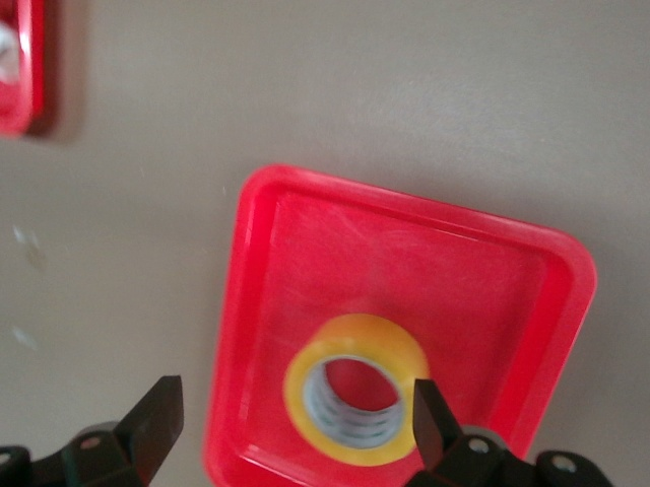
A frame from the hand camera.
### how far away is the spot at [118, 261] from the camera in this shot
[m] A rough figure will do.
0.41 meters

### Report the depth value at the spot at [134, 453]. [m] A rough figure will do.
0.11 meters

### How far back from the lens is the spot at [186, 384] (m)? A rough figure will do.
0.42 meters

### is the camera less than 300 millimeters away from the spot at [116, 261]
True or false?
false

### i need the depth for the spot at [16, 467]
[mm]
97 millimeters

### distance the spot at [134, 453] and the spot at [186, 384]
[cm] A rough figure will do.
33 centimeters

